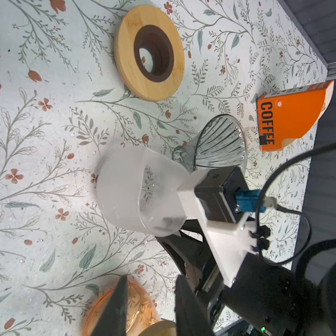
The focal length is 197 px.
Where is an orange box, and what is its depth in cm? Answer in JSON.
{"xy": [291, 115], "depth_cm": 38.6}
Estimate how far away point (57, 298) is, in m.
0.239
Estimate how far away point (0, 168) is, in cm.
19.3
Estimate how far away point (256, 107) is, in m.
0.430
